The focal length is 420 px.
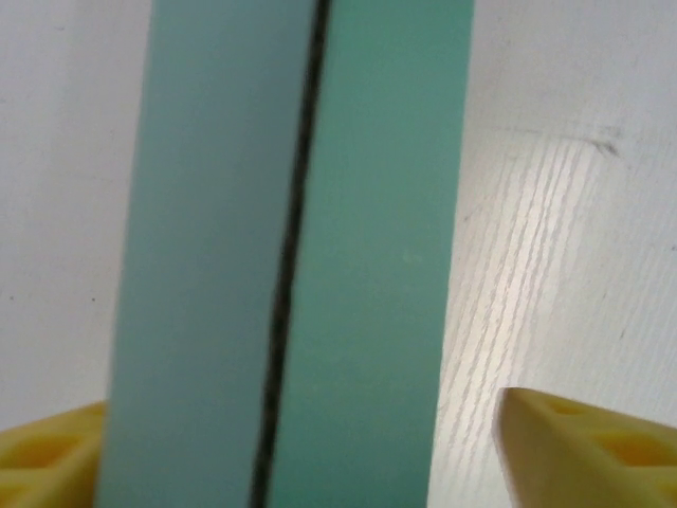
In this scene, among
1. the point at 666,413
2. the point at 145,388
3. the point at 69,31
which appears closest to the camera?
the point at 145,388

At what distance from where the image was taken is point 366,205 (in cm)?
6.0

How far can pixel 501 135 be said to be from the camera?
0.537ft

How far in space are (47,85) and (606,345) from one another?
0.801 ft

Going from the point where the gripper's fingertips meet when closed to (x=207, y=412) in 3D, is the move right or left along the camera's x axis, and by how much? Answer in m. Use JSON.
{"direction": "left", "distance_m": 0.019}

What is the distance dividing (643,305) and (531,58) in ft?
0.36

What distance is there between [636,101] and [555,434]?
155 mm

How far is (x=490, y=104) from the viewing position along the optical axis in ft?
0.53

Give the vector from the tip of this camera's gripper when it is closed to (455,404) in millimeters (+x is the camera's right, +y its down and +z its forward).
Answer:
(48, 27, 77)

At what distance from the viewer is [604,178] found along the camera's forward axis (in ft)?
0.55

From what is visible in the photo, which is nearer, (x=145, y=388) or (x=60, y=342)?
(x=145, y=388)

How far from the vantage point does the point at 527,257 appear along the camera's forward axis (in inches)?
6.60

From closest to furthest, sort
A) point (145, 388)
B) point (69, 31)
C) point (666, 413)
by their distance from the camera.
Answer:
1. point (145, 388)
2. point (69, 31)
3. point (666, 413)

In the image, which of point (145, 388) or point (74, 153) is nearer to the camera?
point (145, 388)

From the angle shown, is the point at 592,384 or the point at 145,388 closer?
the point at 145,388

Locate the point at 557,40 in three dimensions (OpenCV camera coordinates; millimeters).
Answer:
(88, -84, 162)

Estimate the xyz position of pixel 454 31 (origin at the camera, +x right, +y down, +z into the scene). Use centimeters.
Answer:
(1.8, -3.3, 6.1)

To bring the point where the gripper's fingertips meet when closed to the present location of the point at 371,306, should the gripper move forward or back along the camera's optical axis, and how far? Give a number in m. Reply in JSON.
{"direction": "back", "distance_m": 0.032}

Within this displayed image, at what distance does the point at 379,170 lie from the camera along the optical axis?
0.06 meters

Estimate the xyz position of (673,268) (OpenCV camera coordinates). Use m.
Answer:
(0.141, 0.006, 0.170)

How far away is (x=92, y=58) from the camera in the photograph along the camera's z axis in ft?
0.50

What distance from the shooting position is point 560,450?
71 mm

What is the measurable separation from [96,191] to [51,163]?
2.0cm

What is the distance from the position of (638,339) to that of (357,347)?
0.17 meters

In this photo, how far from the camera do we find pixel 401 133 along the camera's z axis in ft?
0.20

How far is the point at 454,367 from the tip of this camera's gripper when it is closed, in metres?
0.09

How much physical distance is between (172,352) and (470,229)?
136 millimetres
